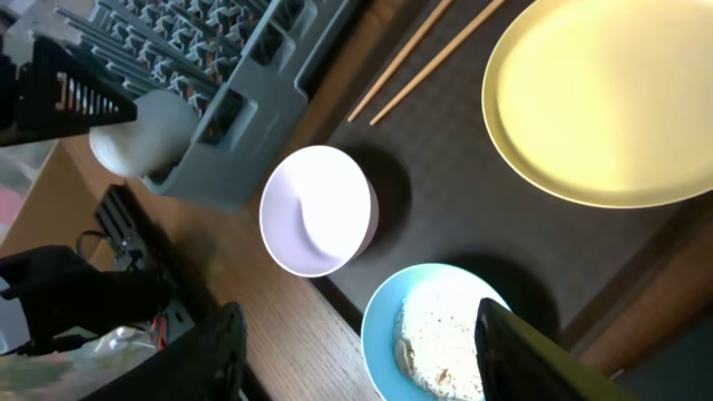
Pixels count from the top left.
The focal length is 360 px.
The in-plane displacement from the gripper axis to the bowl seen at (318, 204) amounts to 3.8 cm to the left and 8.9 cm down.
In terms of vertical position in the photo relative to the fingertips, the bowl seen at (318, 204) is further up.
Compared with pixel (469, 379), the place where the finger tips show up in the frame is higher.
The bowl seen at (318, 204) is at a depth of 37.2 cm.
